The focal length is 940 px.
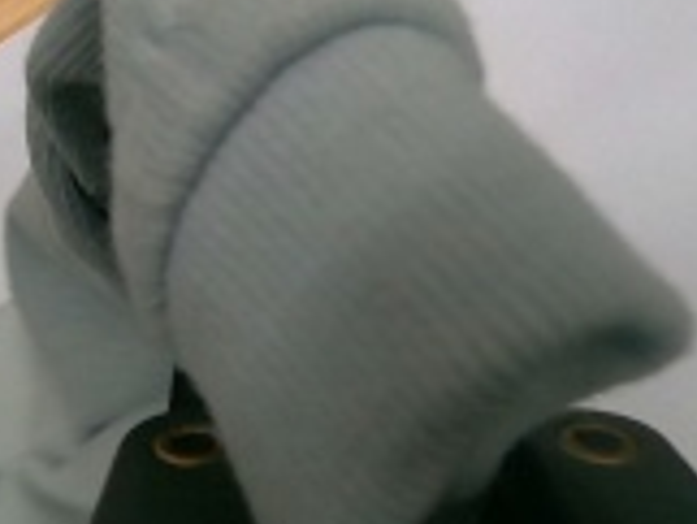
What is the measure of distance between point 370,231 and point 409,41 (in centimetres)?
1.6

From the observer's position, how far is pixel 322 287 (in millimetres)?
64

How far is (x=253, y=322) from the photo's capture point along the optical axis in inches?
2.62

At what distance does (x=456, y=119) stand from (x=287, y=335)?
0.019 m

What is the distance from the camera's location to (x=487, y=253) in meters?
0.062

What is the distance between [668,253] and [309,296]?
30.4 cm

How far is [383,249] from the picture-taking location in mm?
63

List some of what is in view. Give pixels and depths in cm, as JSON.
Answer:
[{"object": "ribbed cuff", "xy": [339, 262], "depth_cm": 6.4}]

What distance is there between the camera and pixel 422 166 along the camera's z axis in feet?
0.210

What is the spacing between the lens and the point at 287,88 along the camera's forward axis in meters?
0.067

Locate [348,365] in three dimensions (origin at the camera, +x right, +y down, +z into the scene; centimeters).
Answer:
(0.0, 0.7, 6.4)

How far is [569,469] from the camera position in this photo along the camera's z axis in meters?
0.076

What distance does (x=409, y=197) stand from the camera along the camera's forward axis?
6.3 centimetres

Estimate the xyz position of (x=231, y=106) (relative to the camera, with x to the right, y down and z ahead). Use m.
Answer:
(-0.009, -0.011, 0.067)
